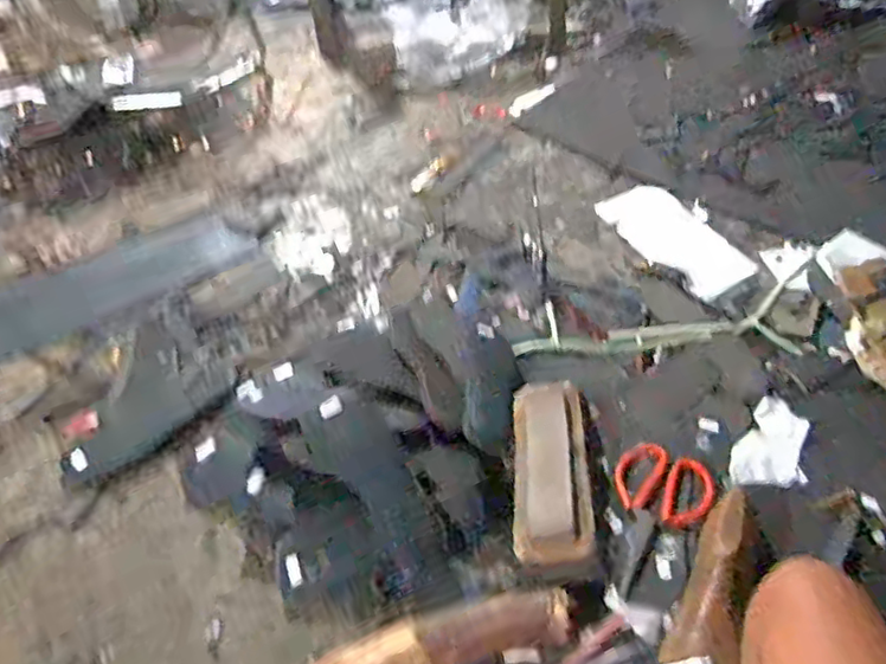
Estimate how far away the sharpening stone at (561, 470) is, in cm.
86.3
